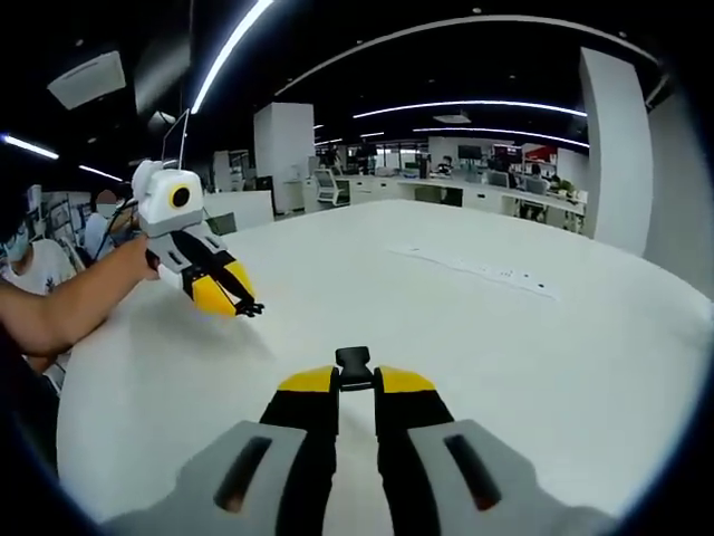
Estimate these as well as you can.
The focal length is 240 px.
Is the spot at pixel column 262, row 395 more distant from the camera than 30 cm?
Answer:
No
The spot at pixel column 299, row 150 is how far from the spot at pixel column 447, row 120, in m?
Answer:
That's roughly 3.223 m.
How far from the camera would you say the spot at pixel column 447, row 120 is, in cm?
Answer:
It's roughly 407.2 cm from the lens.
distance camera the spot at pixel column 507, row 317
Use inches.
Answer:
The camera is 8.8 in from the spot at pixel column 507, row 317.
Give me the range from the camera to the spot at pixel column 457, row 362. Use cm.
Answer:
Maybe 17.7 cm.
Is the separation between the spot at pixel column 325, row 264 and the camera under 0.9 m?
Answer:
Yes
